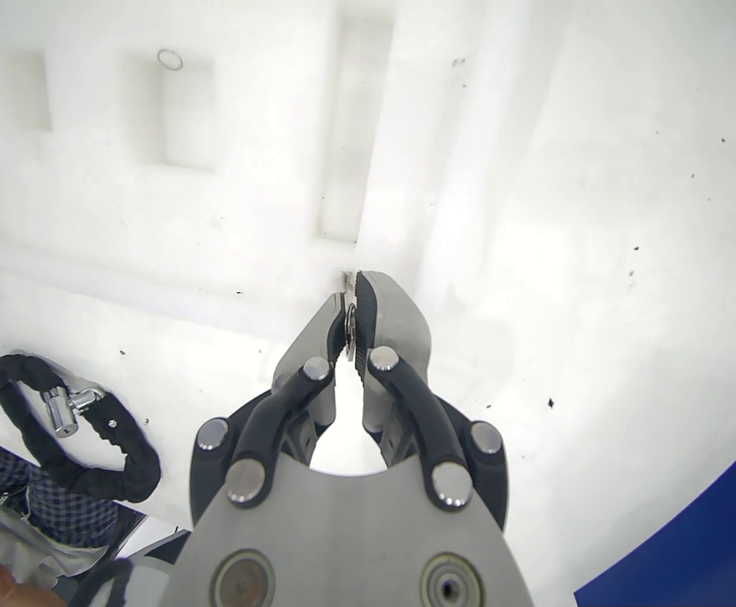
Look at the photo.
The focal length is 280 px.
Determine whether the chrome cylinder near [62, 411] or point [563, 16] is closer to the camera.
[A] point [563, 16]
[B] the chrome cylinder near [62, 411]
[A]
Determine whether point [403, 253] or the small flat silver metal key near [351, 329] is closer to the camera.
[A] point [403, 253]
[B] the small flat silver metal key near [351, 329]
[B]
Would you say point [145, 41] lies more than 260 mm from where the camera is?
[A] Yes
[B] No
[B]
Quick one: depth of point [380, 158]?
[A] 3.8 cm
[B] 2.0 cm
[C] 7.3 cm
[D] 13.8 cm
[D]
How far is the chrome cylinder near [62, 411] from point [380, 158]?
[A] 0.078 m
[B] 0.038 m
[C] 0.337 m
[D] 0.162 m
[C]
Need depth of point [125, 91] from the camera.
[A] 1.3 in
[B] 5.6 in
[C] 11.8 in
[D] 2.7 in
[B]
